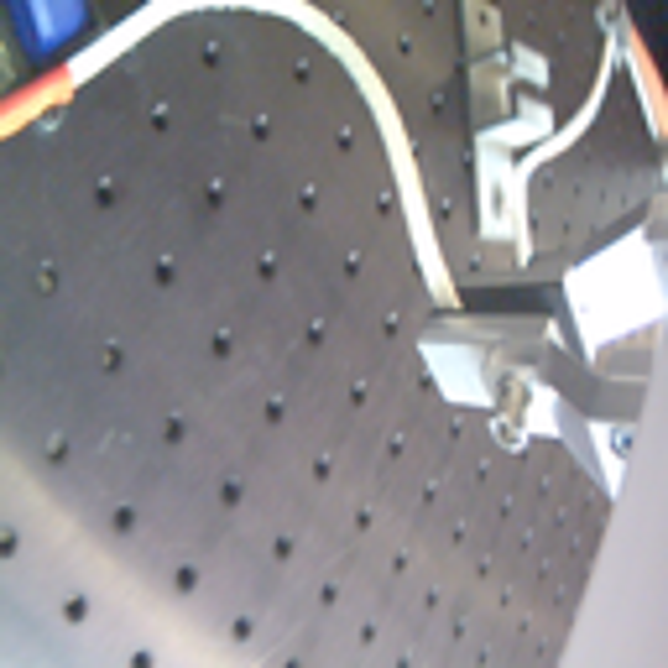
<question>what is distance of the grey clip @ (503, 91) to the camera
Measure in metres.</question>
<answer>0.253 m.</answer>
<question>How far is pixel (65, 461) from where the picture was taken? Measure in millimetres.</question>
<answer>136 mm.</answer>
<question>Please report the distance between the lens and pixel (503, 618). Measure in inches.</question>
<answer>9.7 in.</answer>
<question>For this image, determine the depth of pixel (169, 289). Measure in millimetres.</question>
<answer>156 mm.</answer>
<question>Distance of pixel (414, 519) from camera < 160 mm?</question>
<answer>No.</answer>
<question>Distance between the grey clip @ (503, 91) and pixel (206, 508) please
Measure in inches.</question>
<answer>7.9 in.</answer>
